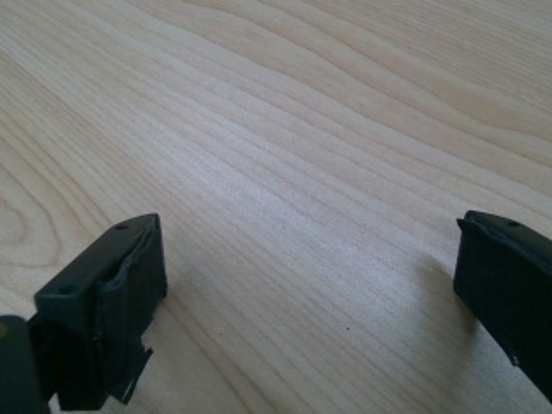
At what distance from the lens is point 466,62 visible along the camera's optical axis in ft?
0.480

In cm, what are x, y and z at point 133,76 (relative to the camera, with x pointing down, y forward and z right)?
(-4.9, 14.1, -5.4)

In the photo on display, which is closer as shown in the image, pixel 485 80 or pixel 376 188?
pixel 376 188

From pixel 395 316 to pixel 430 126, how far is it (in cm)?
6.9

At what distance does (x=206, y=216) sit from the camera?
0.372ft

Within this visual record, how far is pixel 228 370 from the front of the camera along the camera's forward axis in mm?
93

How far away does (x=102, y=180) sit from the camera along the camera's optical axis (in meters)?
0.119

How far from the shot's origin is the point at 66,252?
0.352 ft

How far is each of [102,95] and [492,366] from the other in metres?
0.150

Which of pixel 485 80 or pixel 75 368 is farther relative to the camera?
pixel 485 80

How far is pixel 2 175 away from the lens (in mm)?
120

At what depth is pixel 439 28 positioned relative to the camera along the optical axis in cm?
15.6

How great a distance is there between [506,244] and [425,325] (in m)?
0.036

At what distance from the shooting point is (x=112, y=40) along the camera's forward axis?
151 mm

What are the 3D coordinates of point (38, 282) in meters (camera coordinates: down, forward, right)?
(0.021, 0.103, -0.066)

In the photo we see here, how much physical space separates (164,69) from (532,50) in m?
0.146

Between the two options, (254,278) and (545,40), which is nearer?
(254,278)

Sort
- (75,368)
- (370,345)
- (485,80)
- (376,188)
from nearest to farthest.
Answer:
(75,368), (370,345), (376,188), (485,80)

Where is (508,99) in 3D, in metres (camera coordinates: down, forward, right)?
(-0.040, 0.138, 0.086)

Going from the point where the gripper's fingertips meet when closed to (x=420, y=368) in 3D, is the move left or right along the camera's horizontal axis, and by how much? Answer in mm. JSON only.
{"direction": "right", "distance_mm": 27}

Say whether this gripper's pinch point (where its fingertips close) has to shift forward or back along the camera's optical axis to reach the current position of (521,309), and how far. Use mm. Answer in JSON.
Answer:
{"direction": "back", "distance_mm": 43}

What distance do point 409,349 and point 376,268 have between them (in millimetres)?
23

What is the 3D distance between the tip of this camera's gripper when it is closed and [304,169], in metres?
0.021

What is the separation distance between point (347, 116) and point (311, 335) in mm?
76

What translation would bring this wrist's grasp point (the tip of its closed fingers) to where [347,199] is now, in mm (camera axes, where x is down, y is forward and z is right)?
(-9, 4, 13)

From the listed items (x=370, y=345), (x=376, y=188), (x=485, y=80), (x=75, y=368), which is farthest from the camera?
(x=485, y=80)

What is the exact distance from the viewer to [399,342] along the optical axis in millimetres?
97
